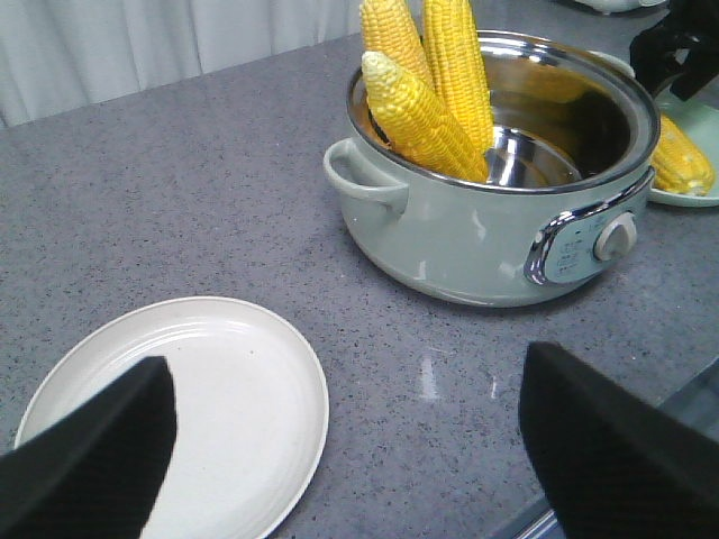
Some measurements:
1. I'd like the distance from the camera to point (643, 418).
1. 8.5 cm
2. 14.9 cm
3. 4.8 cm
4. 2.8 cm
1
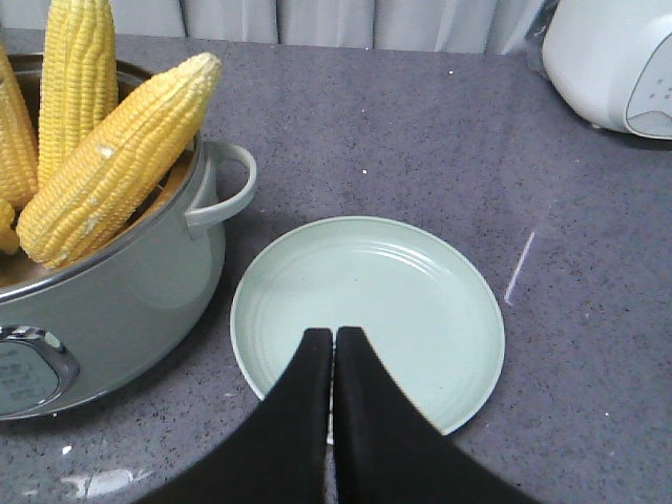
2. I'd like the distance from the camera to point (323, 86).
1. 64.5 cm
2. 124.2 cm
1
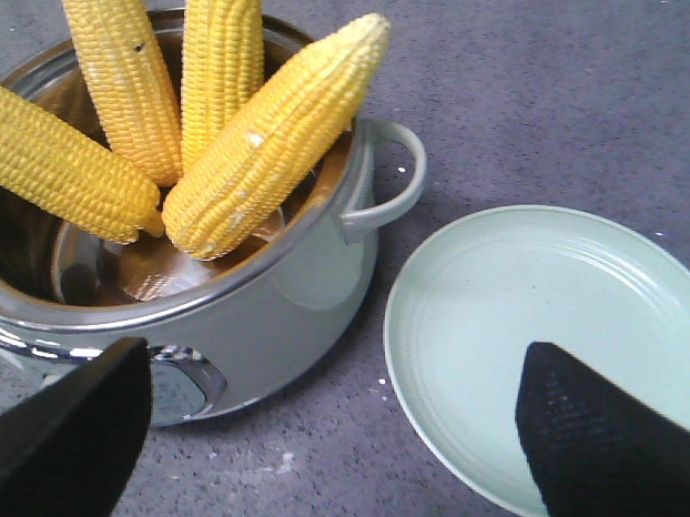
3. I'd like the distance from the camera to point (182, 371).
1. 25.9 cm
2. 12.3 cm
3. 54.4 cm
1
